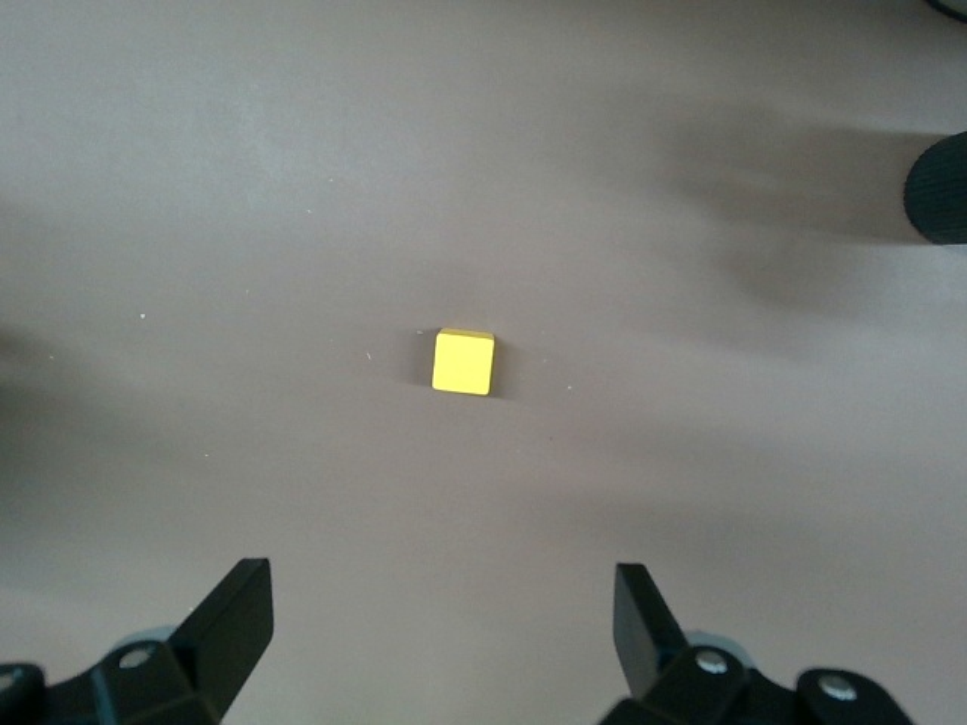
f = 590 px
A gripper closing on the yellow block located at column 464, row 364 needs an opening of about 5.1 centimeters.
The distance from the camera to the yellow block located at column 464, row 364 comes out to 50.9 centimeters.
